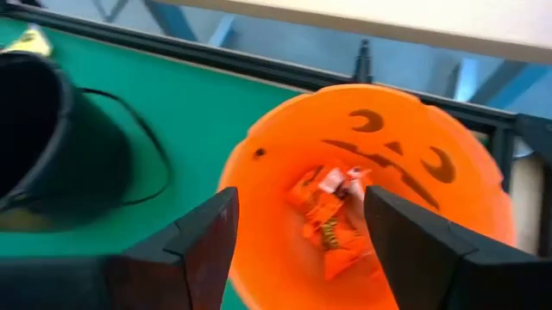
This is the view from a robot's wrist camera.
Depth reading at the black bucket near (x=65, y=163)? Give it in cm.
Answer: roughly 23.7 cm
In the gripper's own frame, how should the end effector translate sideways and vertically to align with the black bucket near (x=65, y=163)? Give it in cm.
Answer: 18.9 cm to the left / 3.6 cm down
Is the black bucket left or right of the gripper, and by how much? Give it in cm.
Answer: 18.9 cm to the left
